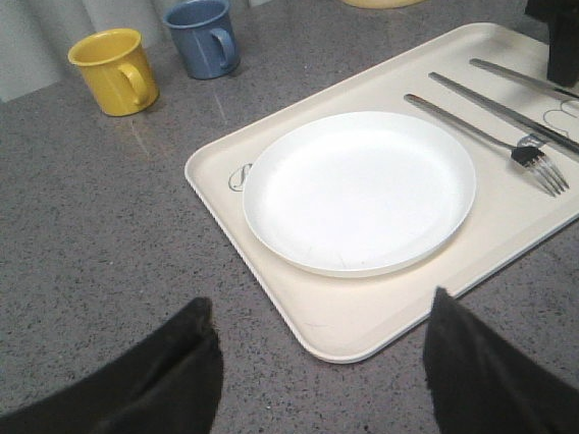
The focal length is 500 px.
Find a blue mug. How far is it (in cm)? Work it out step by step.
Pixel: (198, 23)
Opposite edges: (176, 43), (233, 33)
Apparent size = √((233 − 176)² + (43 − 33)²) = 58 px
Physical size ≈ 6.7 cm
Depth = focal length × physical size / apparent size = 500 × 6.7 / 58 = 57.8 cm
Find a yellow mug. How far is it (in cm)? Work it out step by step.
Pixel: (109, 58)
Opposite edges: (100, 33), (126, 114)
Apparent size = √((126 − 100)² + (114 − 33)²) = 85 px
Physical size ≈ 9.1 cm
Depth = focal length × physical size / apparent size = 500 × 9.1 / 85 = 53.5 cm
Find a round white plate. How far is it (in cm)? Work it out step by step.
Pixel: (357, 194)
Opposite edges: (243, 194), (474, 194)
Apparent size = 474 − 243 = 231 px
Physical size ≈ 18.0 cm
Depth = focal length × physical size / apparent size = 500 × 18.0 / 231 = 39.0 cm
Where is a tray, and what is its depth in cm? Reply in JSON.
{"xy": [343, 319], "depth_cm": 33.1}
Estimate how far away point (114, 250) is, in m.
0.41
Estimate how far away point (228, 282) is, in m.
0.37
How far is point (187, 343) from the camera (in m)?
0.09
